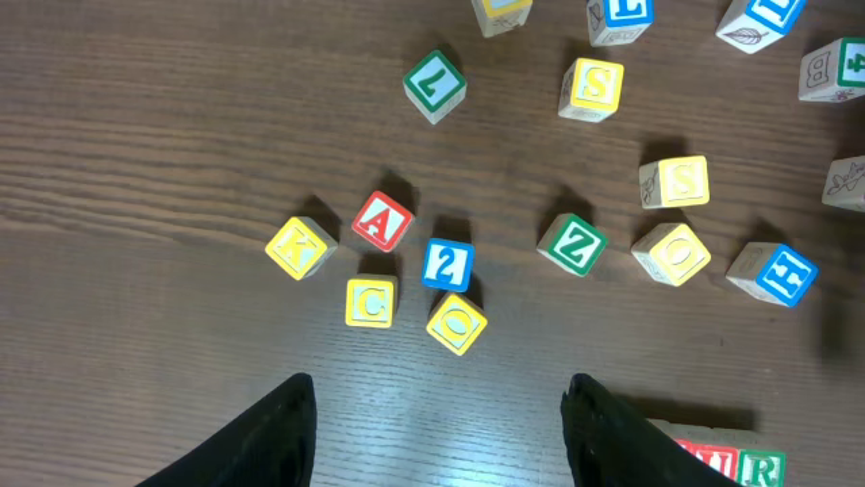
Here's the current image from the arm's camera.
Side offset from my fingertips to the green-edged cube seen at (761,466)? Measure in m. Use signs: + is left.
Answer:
-0.210
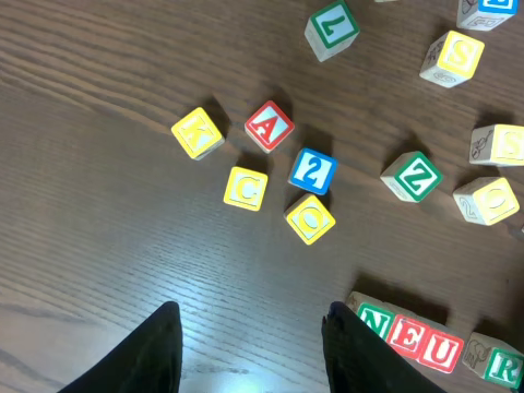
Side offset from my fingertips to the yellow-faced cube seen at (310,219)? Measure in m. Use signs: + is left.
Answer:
-0.049
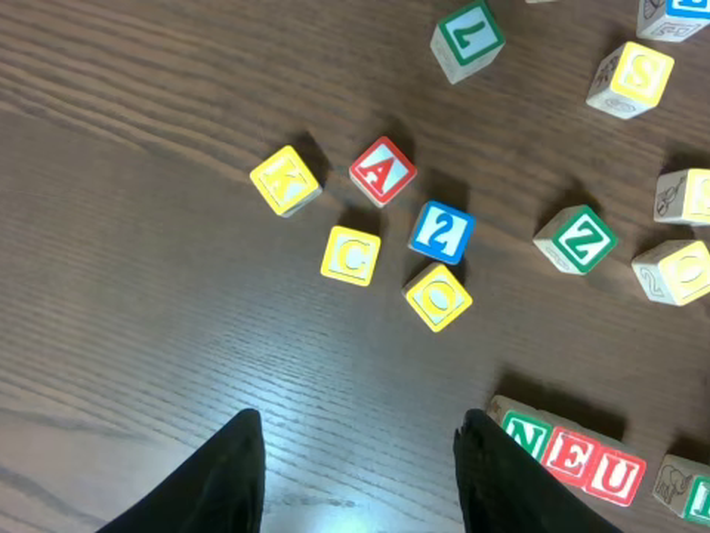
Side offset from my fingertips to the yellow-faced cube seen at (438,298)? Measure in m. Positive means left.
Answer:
-0.049
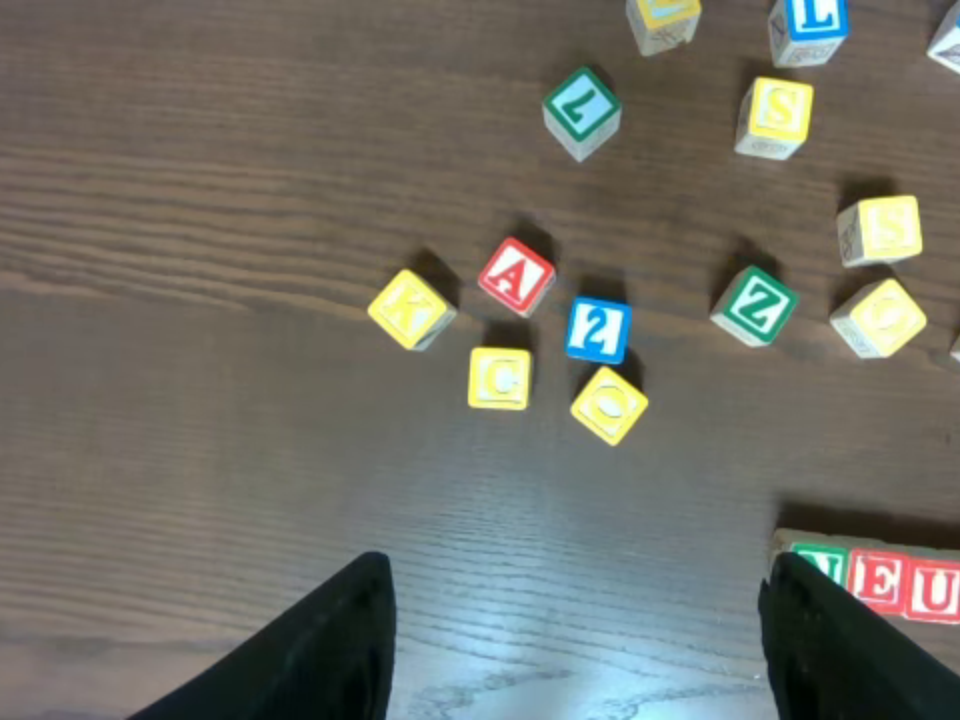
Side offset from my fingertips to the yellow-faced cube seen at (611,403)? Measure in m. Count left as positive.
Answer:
-0.020
